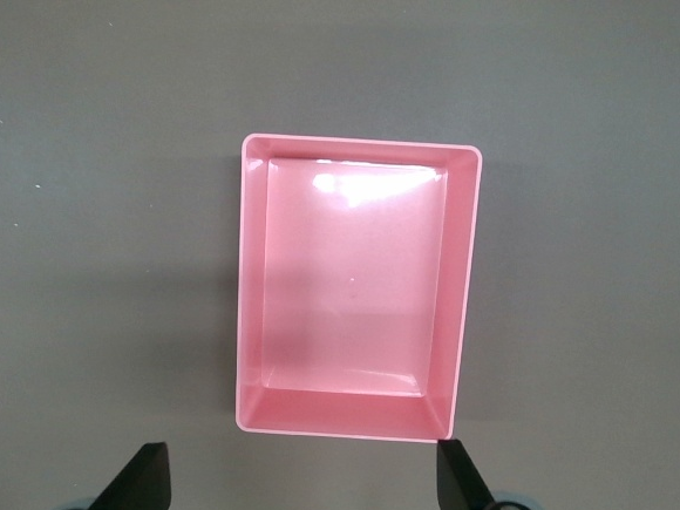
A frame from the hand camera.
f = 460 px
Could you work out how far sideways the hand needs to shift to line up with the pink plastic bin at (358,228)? The TCP must translate sideways to align with the pink plastic bin at (358,228), by 4.5 centimeters right.
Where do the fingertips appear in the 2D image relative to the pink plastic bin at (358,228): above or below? The fingertips appear below the pink plastic bin at (358,228) in the 2D image.
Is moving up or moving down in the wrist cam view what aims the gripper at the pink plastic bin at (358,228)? Aiming the end effector at the pink plastic bin at (358,228) requires, in the camera image, a move up.
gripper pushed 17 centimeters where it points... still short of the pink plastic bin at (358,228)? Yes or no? yes
